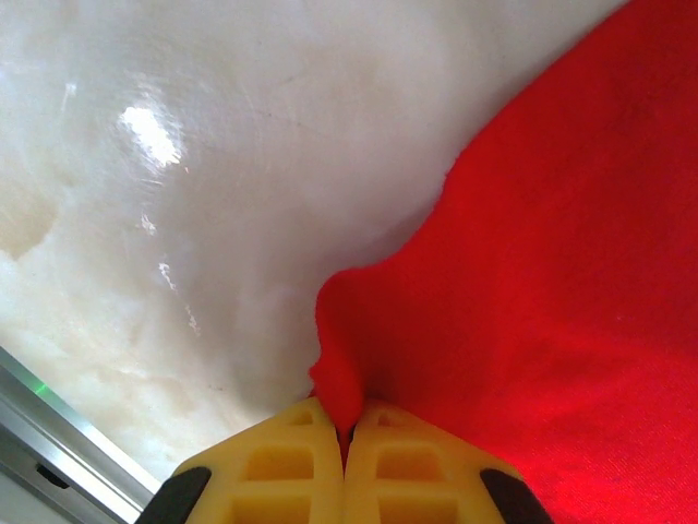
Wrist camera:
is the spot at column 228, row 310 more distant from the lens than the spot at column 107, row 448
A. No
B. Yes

A. No

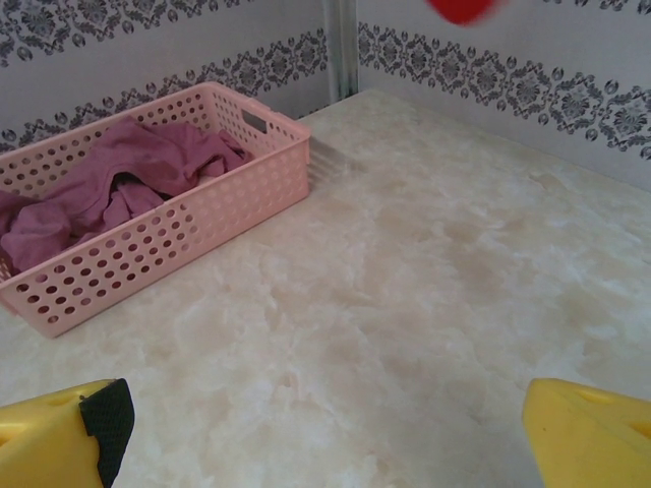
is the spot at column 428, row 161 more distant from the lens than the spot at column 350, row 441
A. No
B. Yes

B. Yes

